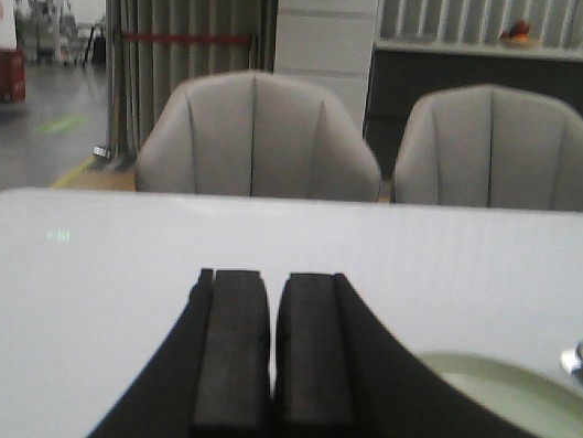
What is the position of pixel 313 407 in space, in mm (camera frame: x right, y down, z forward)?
(3, 27, 81)

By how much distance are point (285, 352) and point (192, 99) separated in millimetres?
1055

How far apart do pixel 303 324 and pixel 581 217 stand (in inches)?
37.02

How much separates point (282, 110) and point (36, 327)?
0.751 meters

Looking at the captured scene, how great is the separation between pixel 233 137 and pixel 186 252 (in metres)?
0.505

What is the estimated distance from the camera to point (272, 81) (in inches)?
45.59

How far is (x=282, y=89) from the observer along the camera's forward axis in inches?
45.16

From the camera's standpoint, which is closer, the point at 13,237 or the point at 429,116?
the point at 13,237

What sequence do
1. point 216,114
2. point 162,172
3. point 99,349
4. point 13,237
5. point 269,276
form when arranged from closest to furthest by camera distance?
point 99,349, point 269,276, point 13,237, point 162,172, point 216,114

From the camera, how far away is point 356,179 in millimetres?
1083

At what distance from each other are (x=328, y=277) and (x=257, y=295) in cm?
1.7

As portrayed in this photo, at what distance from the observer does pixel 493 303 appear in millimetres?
602

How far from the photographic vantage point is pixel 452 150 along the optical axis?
1.179 m

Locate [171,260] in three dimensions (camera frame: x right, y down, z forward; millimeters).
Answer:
(-144, 50, 647)

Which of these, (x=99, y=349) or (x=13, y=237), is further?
(x=13, y=237)

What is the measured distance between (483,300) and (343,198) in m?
0.518

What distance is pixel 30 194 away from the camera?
0.824 meters

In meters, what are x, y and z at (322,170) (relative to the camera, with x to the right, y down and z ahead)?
(0.064, -0.101, 1.117)

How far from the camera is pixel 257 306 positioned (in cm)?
10.2

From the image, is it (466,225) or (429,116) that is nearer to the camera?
(466,225)

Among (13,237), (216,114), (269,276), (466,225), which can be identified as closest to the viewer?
(269,276)

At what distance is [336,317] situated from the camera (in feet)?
0.333

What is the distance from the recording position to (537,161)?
1179 millimetres
